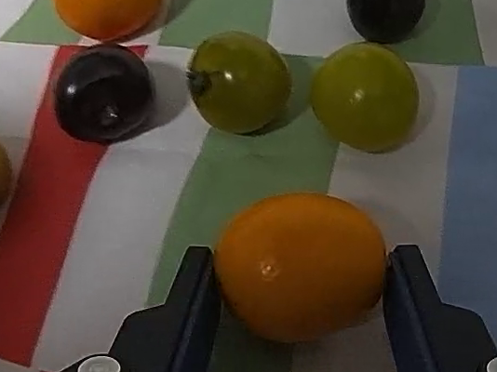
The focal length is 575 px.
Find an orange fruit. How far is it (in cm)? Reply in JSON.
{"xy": [301, 266], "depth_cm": 10.4}
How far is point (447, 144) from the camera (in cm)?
15.6
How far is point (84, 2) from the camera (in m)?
0.175
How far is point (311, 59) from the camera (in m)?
0.180
